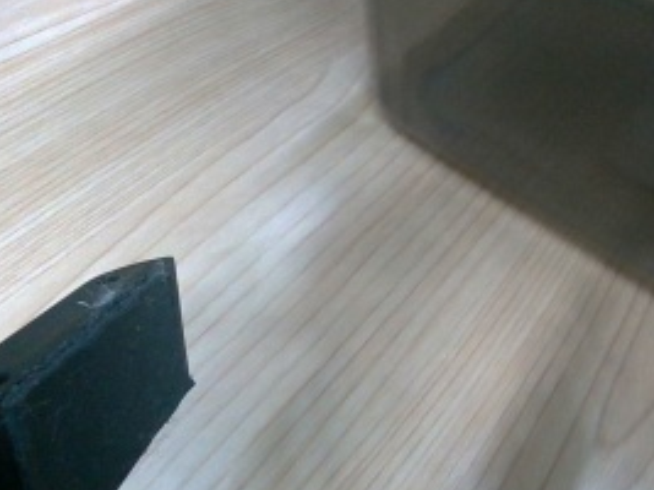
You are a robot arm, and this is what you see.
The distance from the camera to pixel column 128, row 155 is 16.3 cm.
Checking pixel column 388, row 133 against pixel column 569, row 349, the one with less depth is pixel column 569, row 349.
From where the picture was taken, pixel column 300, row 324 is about 13.3 cm away.
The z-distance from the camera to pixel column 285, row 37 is 19.0 cm.
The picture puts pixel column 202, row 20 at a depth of 19.5 cm.
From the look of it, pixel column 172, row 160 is 16.2 cm from the camera.
